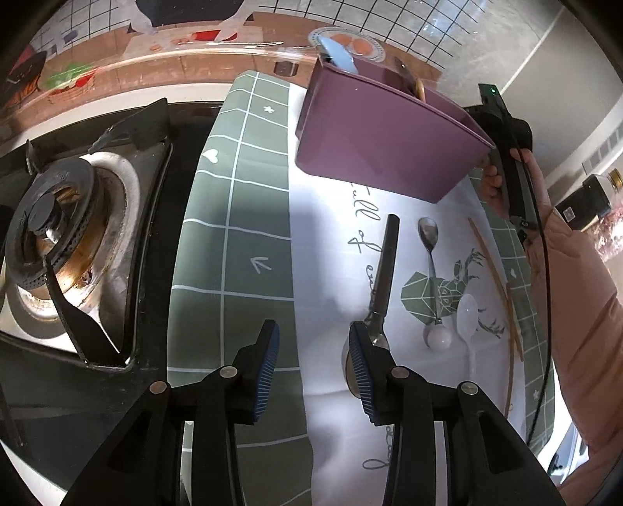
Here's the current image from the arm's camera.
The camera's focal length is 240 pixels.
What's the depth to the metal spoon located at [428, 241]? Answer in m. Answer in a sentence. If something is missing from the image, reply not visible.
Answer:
Measured from the camera, the metal spoon located at [428, 241] is 0.225 m away.
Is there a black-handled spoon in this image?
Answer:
yes
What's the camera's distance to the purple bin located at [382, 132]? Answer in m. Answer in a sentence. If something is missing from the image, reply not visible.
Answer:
Seen from the camera, the purple bin located at [382, 132] lies at a depth of 0.167 m.
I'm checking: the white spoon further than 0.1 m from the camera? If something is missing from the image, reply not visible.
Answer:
yes
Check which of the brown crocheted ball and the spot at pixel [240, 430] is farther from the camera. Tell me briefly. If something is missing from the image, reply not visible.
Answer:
not visible
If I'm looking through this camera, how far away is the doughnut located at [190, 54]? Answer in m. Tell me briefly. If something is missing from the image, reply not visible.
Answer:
not visible
